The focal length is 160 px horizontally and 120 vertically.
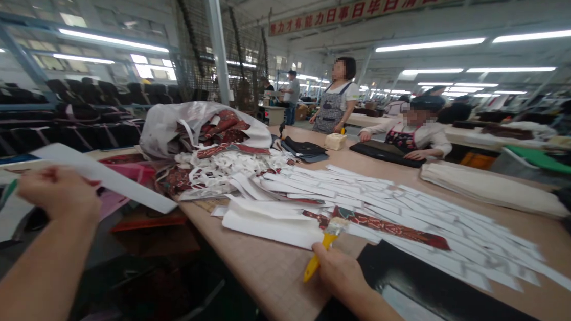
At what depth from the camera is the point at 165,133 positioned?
596 millimetres

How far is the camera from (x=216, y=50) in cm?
98.7

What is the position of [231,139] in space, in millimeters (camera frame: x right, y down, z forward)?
(-228, -119, 680)

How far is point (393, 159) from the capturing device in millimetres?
942

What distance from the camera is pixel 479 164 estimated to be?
1.682 metres

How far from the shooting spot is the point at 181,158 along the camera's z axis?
64.3 cm

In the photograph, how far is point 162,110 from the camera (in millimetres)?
553

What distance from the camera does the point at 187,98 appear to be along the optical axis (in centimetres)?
143.2

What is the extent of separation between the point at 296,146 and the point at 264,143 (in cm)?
29.1

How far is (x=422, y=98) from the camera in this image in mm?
1000

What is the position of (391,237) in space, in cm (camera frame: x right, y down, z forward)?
(27.6, 26.7, 41.1)

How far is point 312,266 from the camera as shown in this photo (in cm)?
30.1

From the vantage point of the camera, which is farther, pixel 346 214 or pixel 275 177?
pixel 275 177

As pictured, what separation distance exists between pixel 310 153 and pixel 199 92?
1.260 metres

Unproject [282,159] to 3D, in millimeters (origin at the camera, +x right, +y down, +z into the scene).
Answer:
(-10, -5, 725)

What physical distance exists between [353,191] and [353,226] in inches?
7.21

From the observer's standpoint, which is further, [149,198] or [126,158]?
[126,158]

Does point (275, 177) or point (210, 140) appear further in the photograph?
point (210, 140)

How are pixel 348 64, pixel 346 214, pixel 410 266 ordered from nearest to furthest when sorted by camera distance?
pixel 410 266 < pixel 346 214 < pixel 348 64

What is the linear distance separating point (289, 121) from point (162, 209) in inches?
168.19

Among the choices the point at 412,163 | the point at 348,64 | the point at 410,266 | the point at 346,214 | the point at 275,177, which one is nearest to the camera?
the point at 410,266

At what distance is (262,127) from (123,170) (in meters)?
0.547

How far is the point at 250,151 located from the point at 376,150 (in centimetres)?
81.2
